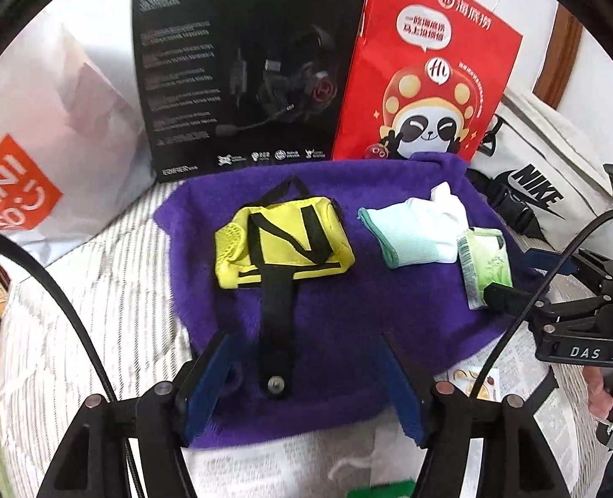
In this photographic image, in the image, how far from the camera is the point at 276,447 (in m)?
0.12

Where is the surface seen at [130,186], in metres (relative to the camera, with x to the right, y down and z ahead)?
(-0.186, -0.070, 0.226)

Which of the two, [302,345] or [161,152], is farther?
[161,152]

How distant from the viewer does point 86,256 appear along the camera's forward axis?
192 millimetres

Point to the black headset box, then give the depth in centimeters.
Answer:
[245, 76], 19.9 centimeters

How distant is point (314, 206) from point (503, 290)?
6.44 inches

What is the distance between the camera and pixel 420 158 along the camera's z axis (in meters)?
0.29

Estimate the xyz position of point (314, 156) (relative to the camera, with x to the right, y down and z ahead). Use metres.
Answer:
(0.009, -0.110, 0.295)

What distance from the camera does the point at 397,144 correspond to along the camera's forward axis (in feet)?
0.94

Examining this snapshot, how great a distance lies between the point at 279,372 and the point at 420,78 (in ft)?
1.03

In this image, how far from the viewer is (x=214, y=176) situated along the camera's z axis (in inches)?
8.55

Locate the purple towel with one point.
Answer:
(350,322)

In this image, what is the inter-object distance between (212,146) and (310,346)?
21.8 cm

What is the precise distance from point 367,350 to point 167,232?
17.9 centimetres

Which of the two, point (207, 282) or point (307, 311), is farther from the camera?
point (307, 311)

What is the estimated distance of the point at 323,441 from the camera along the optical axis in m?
0.13

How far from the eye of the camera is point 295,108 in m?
0.24

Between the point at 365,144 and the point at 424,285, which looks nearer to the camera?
the point at 424,285

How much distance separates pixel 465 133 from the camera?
0.29 m
